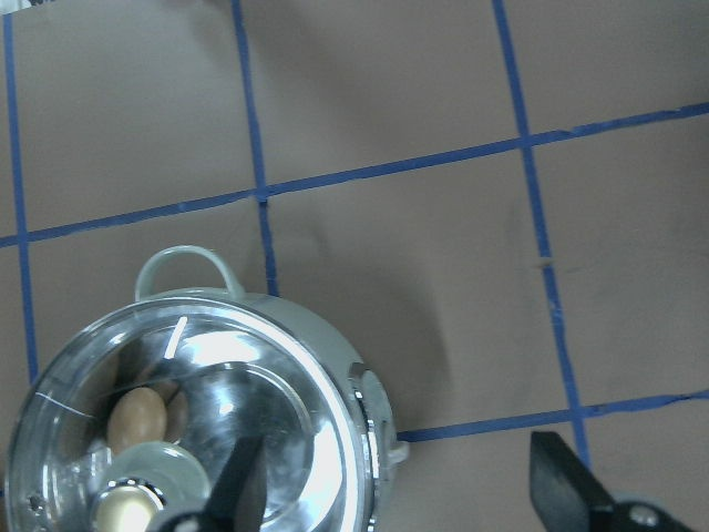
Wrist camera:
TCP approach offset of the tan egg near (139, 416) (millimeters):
233
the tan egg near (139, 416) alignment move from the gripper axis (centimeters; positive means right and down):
(-18.3, 8.0)
